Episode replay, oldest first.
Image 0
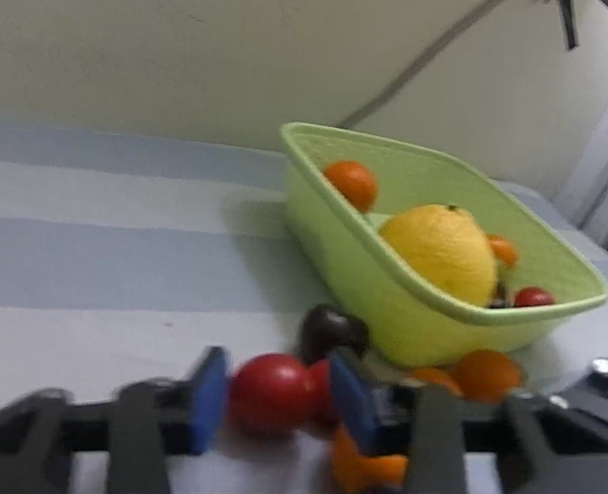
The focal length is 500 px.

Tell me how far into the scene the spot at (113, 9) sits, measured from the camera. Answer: It's roughly 280 mm from the lens.
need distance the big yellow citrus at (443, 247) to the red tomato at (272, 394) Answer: Best guess: 107 mm.
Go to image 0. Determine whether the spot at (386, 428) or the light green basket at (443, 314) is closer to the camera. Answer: The spot at (386, 428) is closer to the camera.
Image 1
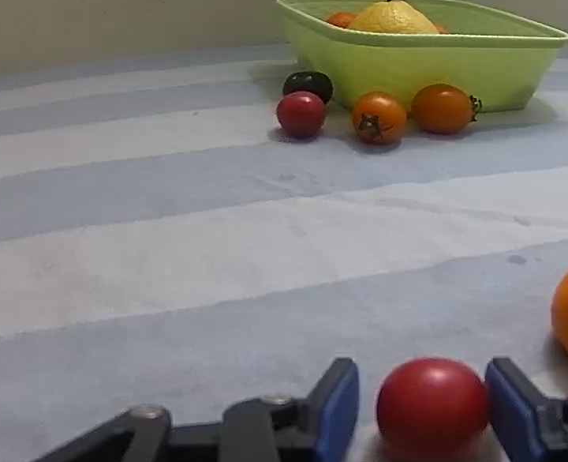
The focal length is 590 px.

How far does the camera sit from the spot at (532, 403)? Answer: Maybe 111 mm.
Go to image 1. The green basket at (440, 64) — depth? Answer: Roughly 328 mm.
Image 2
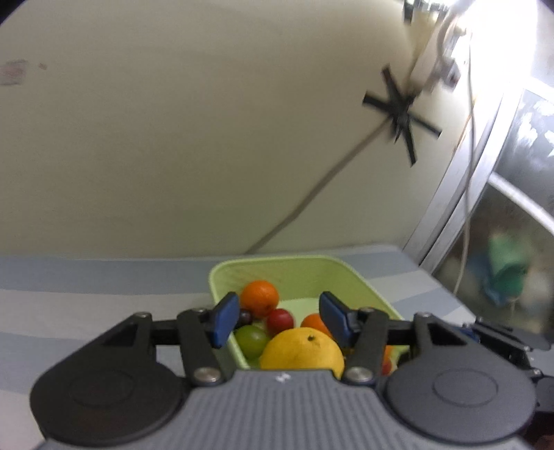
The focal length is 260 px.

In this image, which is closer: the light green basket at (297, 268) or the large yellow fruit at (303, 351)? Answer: The large yellow fruit is nearer.
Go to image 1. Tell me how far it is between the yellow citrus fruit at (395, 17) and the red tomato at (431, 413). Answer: 281 mm
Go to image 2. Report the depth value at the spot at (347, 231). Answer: I'd estimate 460 mm.
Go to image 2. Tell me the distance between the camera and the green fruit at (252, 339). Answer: The depth is 201 mm.
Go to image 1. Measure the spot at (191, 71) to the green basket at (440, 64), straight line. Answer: About 210 mm, straight-line.
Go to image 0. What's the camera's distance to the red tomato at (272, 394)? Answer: Roughly 158 mm.
